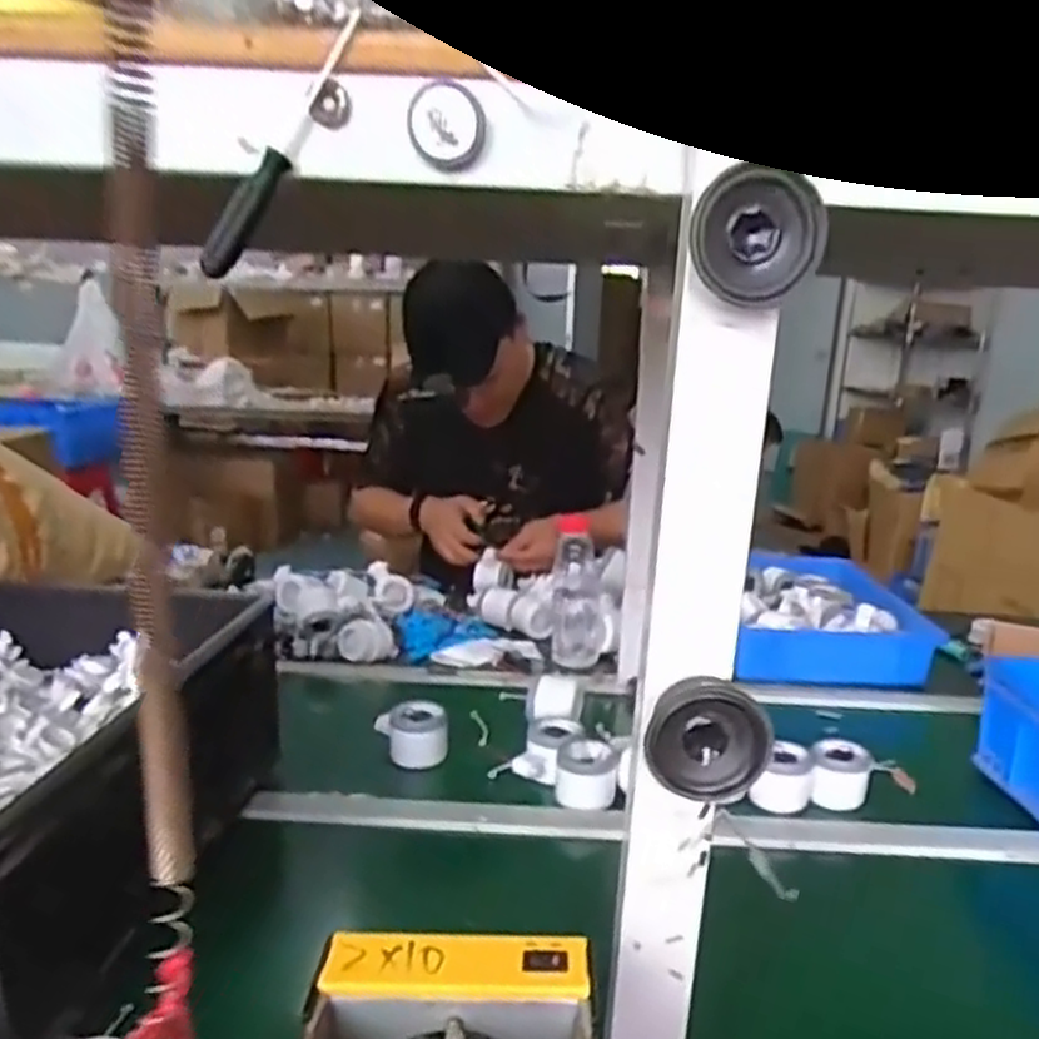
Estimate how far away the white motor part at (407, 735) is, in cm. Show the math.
Edges: (374, 727), (448, 727)
Actual size parallel to the image plane ≈ 7.7 cm
Size in pixels = 448 - 374 = 74 px
Focal length ≈ 940 px
Distance from the camera = focal length · actual size / size in pixels = 940 · 7.7 / 74 = 97.8 cm
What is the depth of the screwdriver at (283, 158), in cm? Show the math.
Edges: (360, 10), (206, 277)
Actual size parallel to the image plane ≈ 13.0 cm
Size in pixels = √((360 - 206)² + (277 - 10)²) = 308 px
Distance from the camera = focal length · actual size / size in pixels = 940 · 13.0 / 308 = 39.7 cm
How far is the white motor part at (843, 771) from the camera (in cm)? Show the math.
Edges: (843, 738), (843, 814)
Actual size parallel to the image plane ≈ 7.4 cm
Size in pixels = 814 - 738 = 76 px
Distance from the camera = focal length · actual size / size in pixels = 940 · 7.4 / 76 = 91.5 cm
